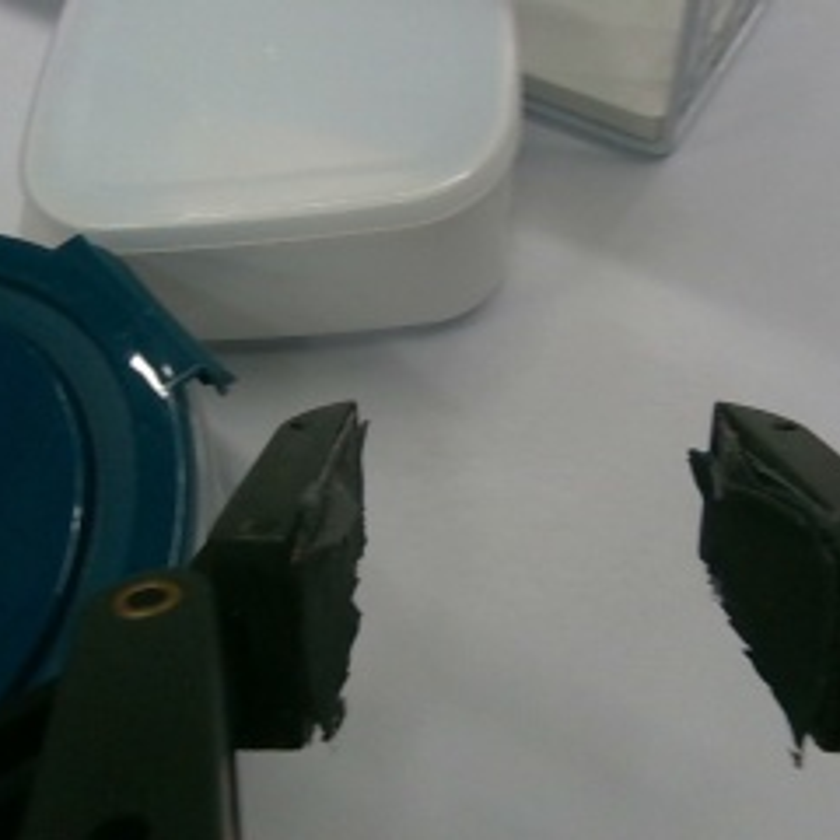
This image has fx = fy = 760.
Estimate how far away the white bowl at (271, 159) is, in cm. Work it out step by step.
Real span ≈ 11.8 cm
Edges: (22, 171), (509, 171)
Span in pixels = 509 − 22 = 487 px
Distance from the camera = focal length × real span ÷ span in pixels = 760 × 11.8 ÷ 487 = 18.4 cm
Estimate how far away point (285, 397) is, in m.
0.225
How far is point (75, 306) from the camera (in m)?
0.161
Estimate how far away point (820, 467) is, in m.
0.084
